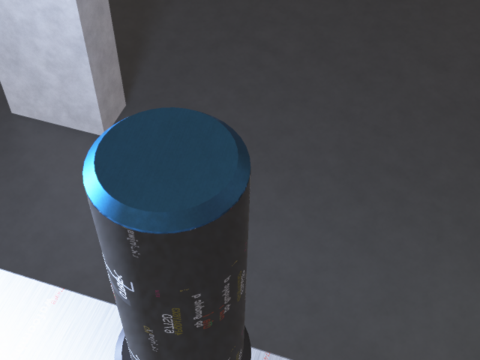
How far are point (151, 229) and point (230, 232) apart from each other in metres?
0.03

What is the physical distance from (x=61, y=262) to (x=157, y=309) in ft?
4.53

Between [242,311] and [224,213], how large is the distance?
8.0 cm

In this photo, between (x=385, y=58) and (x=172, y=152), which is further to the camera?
(x=385, y=58)

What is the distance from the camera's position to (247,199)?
19.6cm

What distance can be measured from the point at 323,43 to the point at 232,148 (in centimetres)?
200.8

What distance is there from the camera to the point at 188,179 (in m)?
0.18

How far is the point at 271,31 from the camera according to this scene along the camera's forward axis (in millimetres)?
2164

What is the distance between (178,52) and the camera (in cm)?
207.8

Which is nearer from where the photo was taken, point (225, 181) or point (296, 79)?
point (225, 181)

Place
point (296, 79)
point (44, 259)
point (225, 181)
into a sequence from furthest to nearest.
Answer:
point (296, 79), point (44, 259), point (225, 181)

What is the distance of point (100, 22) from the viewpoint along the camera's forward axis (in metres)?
1.60

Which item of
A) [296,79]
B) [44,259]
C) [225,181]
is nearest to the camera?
[225,181]

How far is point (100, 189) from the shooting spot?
0.601 ft

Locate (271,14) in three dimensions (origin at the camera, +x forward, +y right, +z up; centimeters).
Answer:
(223.4, 11.4, 60.4)

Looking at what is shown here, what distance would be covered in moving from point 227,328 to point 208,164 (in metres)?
0.08

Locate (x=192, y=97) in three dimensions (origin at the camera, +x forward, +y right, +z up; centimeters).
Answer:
(192.8, -15.0, 25.9)

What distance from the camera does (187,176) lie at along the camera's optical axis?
0.611ft

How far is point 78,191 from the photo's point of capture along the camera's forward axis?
5.476 ft

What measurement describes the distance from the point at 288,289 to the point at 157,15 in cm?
121.1

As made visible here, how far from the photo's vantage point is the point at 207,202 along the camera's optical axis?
0.18 meters

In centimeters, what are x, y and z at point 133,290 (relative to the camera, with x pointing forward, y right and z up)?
(20.8, -3.6, -3.8)
